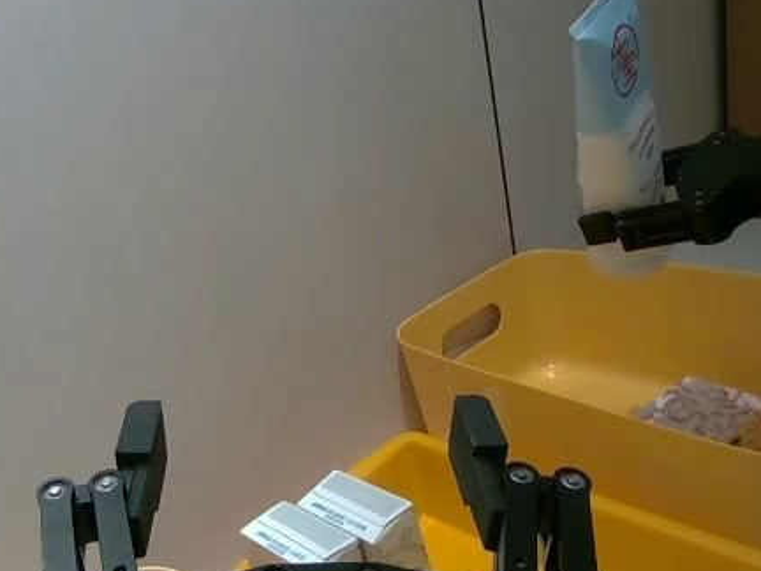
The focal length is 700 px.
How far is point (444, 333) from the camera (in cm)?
59.4
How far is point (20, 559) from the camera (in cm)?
39.4
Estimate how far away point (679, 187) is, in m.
0.38
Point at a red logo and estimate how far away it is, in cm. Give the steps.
Location: (626, 44)
Endpoints: (625, 23), (625, 96)
Size in the image = 96 − 23 = 73 px
Real size ≈ 3.7 cm
Distance = focal length × real size ÷ size in the image = 700 × 3.7 ÷ 73 = 35.5 cm
